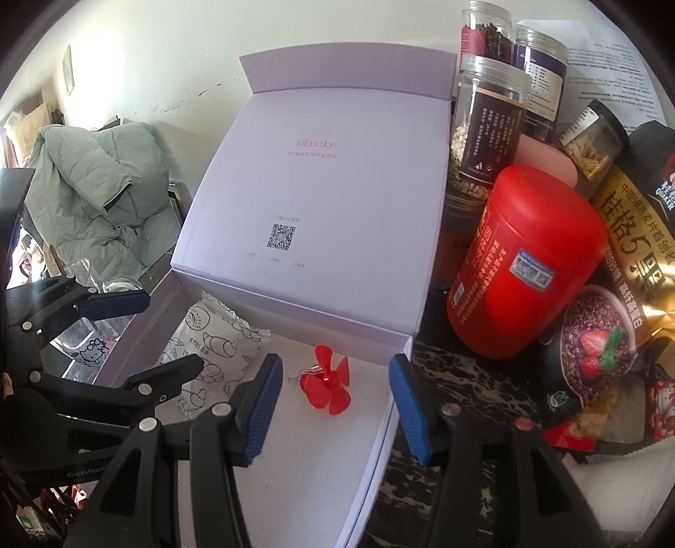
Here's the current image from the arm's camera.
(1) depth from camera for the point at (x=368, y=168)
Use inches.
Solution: The depth is 7.2 in.
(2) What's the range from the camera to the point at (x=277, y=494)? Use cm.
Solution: Close to 14.1 cm.
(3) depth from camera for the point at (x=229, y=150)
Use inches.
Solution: About 8.5 in.
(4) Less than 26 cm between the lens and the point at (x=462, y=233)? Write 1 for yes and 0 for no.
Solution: 1
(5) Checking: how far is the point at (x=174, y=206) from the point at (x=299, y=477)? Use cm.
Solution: About 88.5 cm, straight-line.
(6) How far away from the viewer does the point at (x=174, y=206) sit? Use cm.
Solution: Depth: 72.5 cm.
